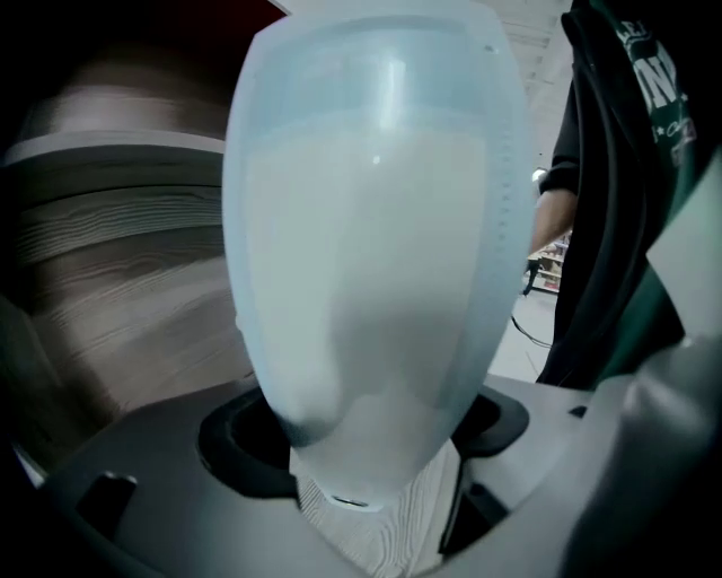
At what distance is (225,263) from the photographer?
0.727 feet

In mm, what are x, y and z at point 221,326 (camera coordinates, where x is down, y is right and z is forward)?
(63, -234, 230)

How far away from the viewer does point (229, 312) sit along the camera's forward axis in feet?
0.790

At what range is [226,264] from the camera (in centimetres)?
22.4

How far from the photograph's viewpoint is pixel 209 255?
19.5 cm

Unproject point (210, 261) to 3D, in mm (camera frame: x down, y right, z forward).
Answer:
(-40, -225, 199)

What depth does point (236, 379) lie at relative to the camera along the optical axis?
255 millimetres

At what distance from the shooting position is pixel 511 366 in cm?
36.1

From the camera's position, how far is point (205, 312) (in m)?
0.203

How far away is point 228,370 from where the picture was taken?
0.242m

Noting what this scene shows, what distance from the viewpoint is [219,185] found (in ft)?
0.538

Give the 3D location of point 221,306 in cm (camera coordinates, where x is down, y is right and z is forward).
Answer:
(2.9, -22.9, 22.7)
